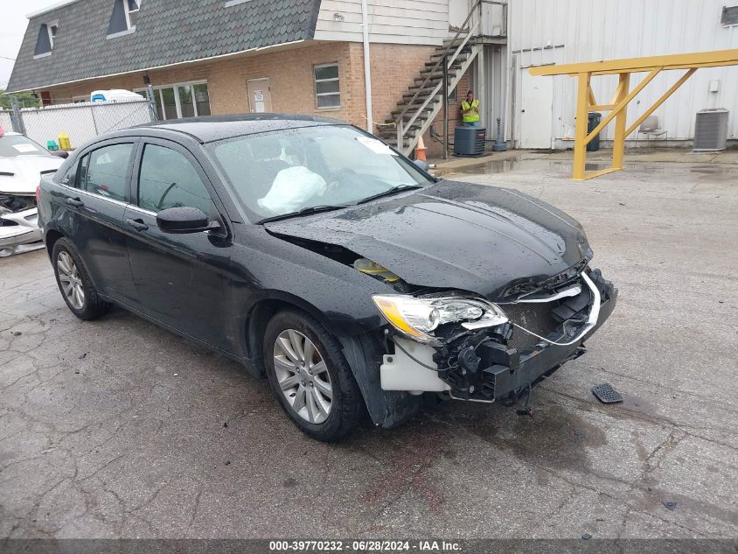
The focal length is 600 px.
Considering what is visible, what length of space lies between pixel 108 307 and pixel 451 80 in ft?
43.1

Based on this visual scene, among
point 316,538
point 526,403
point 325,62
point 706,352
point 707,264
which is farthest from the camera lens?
point 325,62

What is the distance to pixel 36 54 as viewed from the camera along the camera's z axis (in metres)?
24.8

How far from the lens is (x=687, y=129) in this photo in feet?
48.0

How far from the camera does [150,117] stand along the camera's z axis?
14598mm

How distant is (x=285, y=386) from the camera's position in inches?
133

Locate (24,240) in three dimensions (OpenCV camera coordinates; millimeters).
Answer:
(-4726, -503, 8183)

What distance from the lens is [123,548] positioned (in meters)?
2.62

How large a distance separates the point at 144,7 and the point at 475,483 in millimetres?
20520

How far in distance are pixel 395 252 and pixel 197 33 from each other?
52.8ft

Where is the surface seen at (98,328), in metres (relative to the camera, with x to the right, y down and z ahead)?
(-2.36, 0.45, 5.21)

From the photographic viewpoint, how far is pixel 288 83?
52.8 ft

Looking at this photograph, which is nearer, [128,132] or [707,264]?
[128,132]

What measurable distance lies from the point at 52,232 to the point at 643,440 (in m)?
4.96

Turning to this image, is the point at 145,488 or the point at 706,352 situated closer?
the point at 145,488

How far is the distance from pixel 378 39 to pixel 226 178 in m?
12.8

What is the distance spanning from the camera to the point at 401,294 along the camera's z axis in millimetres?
2801

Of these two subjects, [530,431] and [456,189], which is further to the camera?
[456,189]

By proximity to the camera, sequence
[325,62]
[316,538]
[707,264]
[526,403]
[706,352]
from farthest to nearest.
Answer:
[325,62] > [707,264] > [706,352] > [526,403] > [316,538]

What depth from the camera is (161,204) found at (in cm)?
396

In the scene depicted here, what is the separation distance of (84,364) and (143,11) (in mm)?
18079

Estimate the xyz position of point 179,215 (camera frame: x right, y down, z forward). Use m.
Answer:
(-1.07, -0.35, 3.38)

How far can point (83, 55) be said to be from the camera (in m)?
21.7
